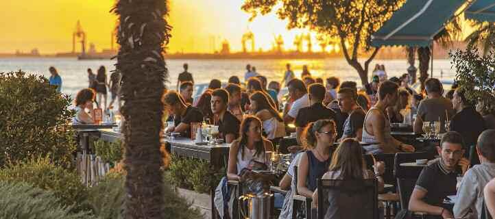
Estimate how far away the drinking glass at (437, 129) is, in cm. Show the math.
Edges: (436, 120), (437, 138)
True size ≈ 23.4 cm
Size in pixels = sqrt((437 - 436)^2 + (138 - 120)^2) = 18 px
Focal length ≈ 970 px
Distance = focal length * true size / size in pixels = 970 * 23.4 / 18 = 1261.0 cm
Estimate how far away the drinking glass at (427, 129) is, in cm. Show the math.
Edges: (427, 121), (427, 137)
True size ≈ 21.2 cm
Size in pixels = 137 - 121 = 16 px
Distance = focal length * true size / size in pixels = 970 * 21.2 / 16 = 1285.2 cm
